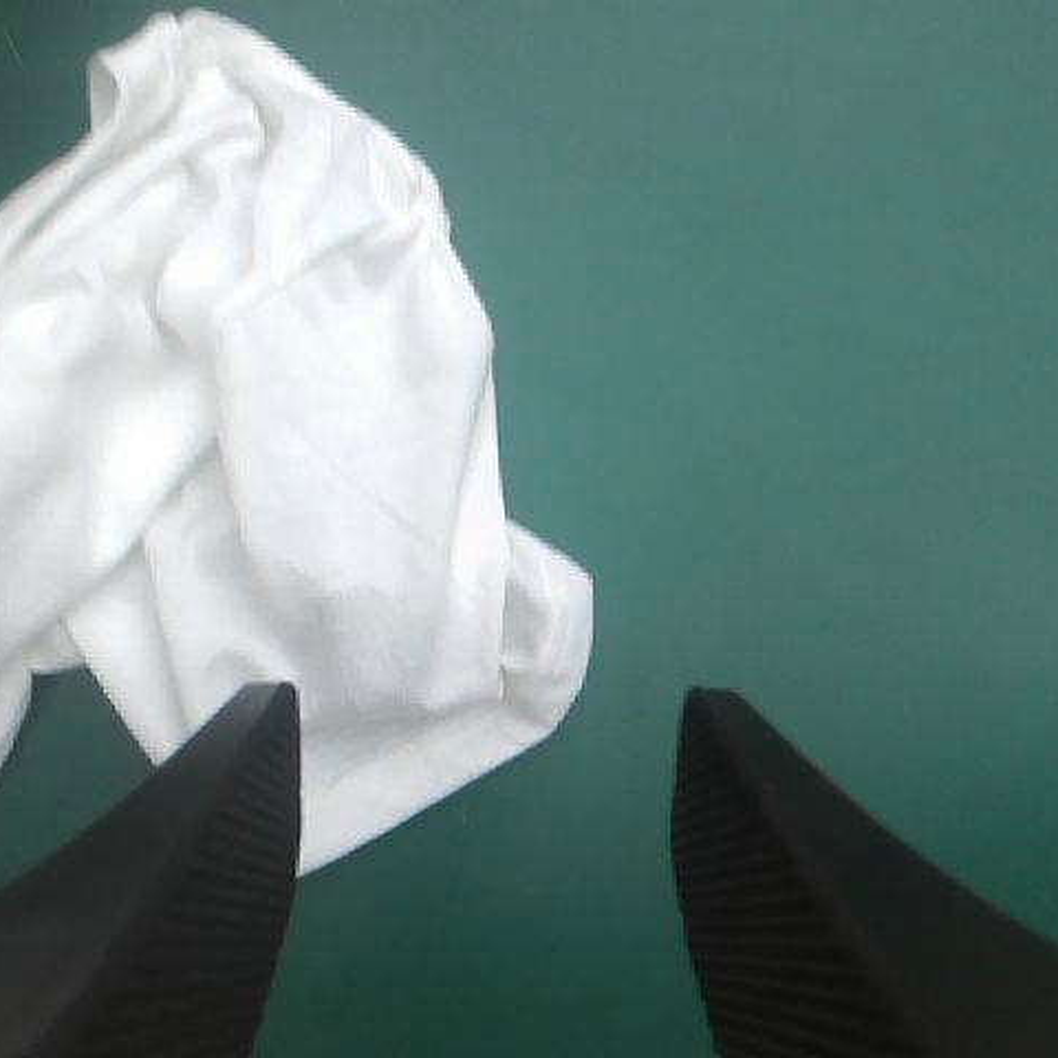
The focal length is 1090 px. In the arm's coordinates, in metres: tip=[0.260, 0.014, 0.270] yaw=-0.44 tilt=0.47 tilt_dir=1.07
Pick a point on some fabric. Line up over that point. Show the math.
Fabric: pixel (179, 452)
Spot straight below the gripper: (456, 665)
Error right in the picture ≈ -0.079 m
Error up in the picture ≈ 0.057 m
Picture right, in the arm's axes = (cos(yaw), sin(yaw)) = (cos(-0.44), sin(-0.44)) = (0.905, -0.426)
Picture up, in the arm's axes = (-sin(yaw), cos(yaw)) = (0.426, 0.905)
Move = error right · picture right + error up · picture up = -0.079 · (0.905, -0.426) + 0.057 · (0.426, 0.905) = (-0.047, 0.085) m
Target = tip + move = (0.260, 0.014) + (-0.047, 0.085) = (0.213, 0.099) m
Length of the move = √((-0.047)² + 0.085²) = 0.097 m
Lined up already (within 0.02 m)? 0.097 ≥ 0.02, so no
